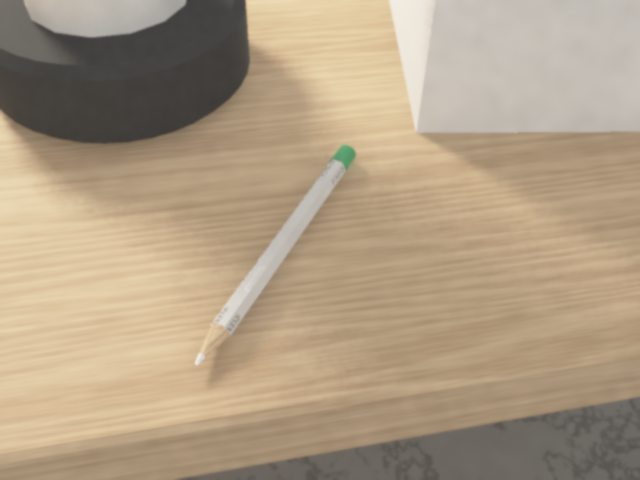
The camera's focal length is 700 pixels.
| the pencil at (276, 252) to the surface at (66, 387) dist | 7.4 cm |
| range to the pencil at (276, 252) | 22.3 cm |
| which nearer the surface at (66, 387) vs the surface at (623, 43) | The surface at (66, 387) |
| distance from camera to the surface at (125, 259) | 22.9 cm |
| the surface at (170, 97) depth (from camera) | 25.9 cm |
